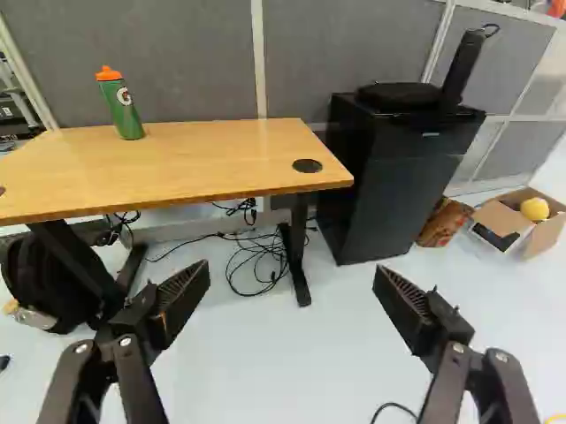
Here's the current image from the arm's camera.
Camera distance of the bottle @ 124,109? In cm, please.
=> The depth is 69.4 cm.
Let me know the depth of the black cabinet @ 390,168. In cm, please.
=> The camera is 83.0 cm from the black cabinet @ 390,168.
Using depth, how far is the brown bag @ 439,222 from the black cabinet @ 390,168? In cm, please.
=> Best guess: 65.0 cm.
